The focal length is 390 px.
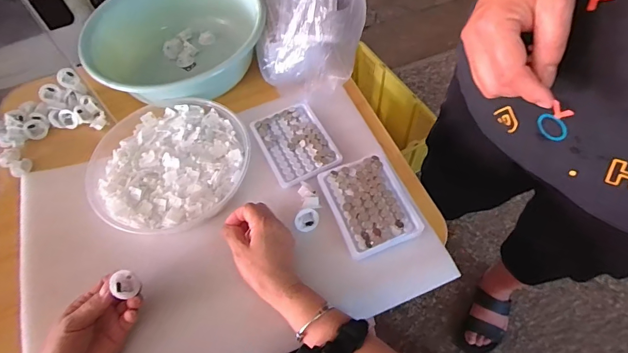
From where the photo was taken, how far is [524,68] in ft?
0.963

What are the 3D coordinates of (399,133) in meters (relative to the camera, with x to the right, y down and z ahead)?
(0.306, -0.154, 1.408)

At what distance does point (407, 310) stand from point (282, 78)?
870mm

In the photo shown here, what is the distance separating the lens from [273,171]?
1.851 feet

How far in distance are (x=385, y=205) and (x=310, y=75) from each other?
0.215 metres

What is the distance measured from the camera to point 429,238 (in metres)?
0.497

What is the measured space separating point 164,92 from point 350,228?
368 millimetres

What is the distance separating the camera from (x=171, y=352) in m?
0.466

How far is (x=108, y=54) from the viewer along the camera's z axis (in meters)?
0.671

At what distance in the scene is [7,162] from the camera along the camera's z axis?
64.7 centimetres

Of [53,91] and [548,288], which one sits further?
[548,288]

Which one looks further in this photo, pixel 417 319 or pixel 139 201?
pixel 417 319

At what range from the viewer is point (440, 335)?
112.4cm

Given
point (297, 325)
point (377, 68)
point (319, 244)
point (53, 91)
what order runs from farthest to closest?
point (377, 68) > point (53, 91) > point (319, 244) > point (297, 325)

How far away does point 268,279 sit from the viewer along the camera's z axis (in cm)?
44.7

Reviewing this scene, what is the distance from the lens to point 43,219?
0.560m

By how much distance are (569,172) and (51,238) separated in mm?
641

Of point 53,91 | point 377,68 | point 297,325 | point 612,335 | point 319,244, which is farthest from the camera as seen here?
point 377,68

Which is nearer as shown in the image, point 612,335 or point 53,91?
point 53,91

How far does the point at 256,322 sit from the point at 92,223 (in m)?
0.276

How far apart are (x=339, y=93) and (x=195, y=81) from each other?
0.755 ft

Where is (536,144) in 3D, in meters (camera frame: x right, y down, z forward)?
(0.227, -0.032, 0.401)

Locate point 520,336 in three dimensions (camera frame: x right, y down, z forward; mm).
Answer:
(582, 450, 1110)
